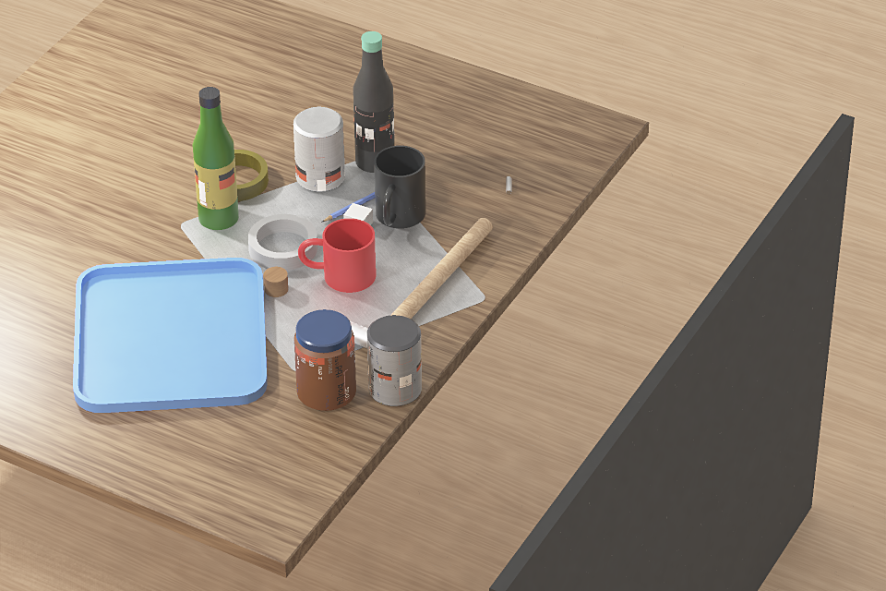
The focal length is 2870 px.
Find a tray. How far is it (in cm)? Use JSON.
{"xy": [169, 335], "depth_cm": 406.8}
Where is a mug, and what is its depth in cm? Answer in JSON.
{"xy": [345, 255], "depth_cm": 409.4}
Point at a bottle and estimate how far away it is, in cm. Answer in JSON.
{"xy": [214, 165], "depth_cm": 416.8}
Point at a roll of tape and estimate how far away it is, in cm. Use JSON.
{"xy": [278, 226], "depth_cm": 423.6}
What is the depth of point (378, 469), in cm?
485.7
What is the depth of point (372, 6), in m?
5.868
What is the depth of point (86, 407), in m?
3.954
